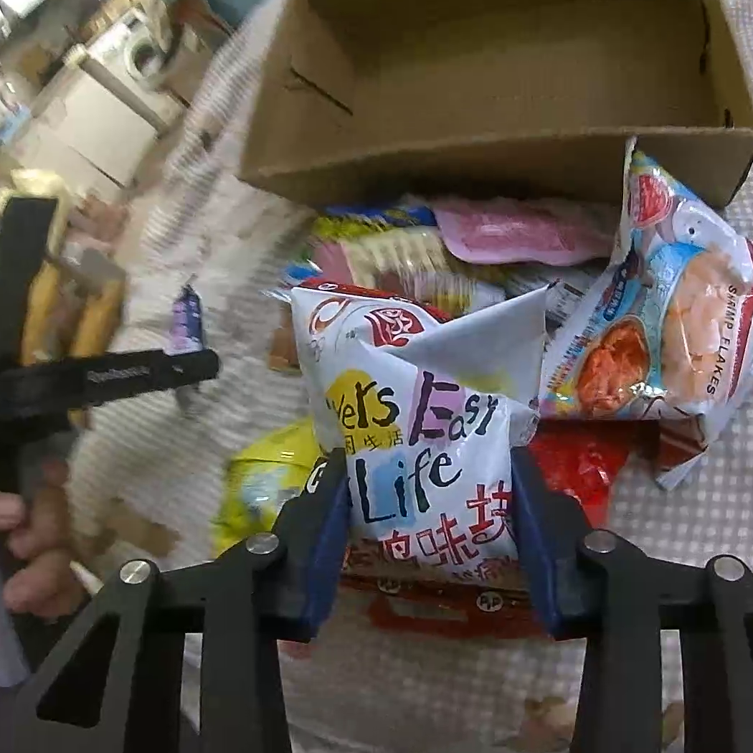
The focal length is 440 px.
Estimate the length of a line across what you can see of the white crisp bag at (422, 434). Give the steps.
Physical size ≈ 6.4 cm
Endpoints: (314, 431), (530, 438)
Apparent size = sqrt((530 - 314)^2 + (438 - 431)^2) = 216 px
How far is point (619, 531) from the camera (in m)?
0.16
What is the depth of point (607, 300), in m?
0.16
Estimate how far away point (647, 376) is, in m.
0.14
